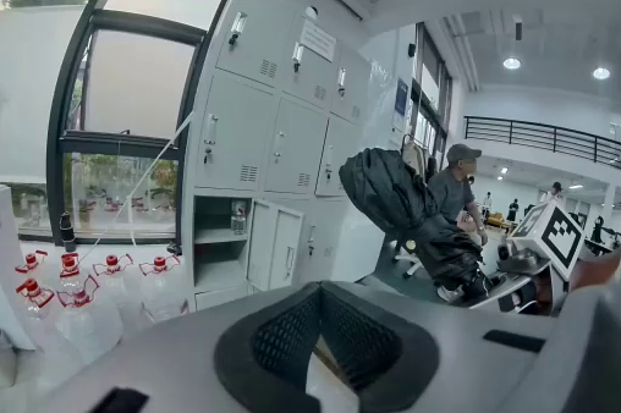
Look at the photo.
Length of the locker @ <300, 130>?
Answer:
Roughly 42.8 centimeters.
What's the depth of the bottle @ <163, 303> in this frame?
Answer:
Roughly 76.3 centimeters.
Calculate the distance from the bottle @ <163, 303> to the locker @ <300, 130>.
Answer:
Roughly 120.6 centimeters.
